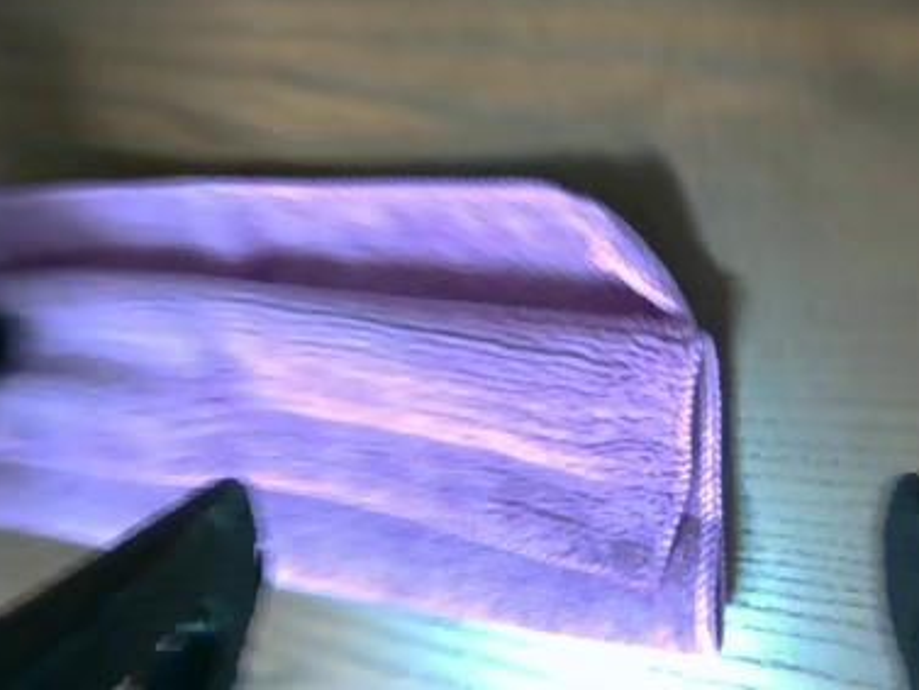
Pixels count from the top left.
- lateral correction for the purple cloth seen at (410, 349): left
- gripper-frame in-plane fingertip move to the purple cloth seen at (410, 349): left by 4 centimetres and down by 5 centimetres
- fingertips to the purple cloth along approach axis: 13 centimetres
